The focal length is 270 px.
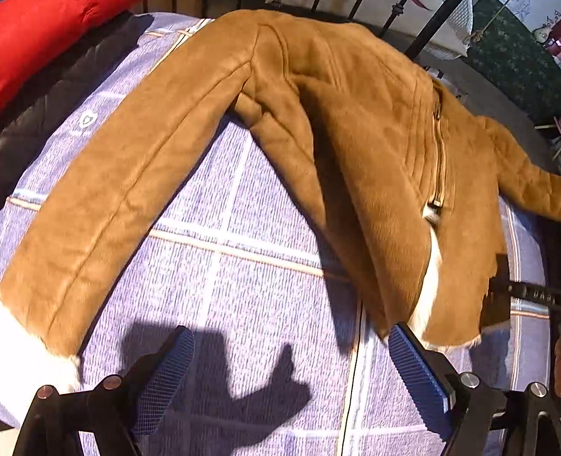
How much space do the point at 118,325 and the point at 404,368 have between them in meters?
0.222

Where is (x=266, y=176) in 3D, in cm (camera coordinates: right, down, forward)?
(-1.5, -5.5, 28.2)

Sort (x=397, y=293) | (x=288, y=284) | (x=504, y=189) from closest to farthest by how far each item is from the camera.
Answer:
1. (x=397, y=293)
2. (x=288, y=284)
3. (x=504, y=189)

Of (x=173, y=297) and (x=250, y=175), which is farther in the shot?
(x=250, y=175)

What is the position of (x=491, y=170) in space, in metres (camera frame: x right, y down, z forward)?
(0.313, -0.094, 0.308)

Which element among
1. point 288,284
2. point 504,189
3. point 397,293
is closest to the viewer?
point 397,293

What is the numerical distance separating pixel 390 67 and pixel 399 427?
443 mm

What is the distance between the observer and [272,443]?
0.184 meters

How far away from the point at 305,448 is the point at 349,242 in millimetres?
201

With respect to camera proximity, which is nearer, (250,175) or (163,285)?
(163,285)

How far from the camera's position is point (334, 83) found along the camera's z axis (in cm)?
27.8

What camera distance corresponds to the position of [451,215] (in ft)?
0.864

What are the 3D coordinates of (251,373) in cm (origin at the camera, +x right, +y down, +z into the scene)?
(-2.6, 12.5, 20.8)

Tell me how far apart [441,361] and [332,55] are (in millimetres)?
335

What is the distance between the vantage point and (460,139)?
31.1 centimetres

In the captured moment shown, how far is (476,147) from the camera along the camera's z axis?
31.5 cm

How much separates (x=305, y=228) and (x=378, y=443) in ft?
0.794

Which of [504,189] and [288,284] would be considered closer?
[288,284]

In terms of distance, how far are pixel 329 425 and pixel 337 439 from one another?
0.019m

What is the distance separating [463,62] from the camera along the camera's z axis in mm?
1807

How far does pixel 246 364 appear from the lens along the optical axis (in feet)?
0.691

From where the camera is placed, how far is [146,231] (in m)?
0.224

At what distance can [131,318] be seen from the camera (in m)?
0.202
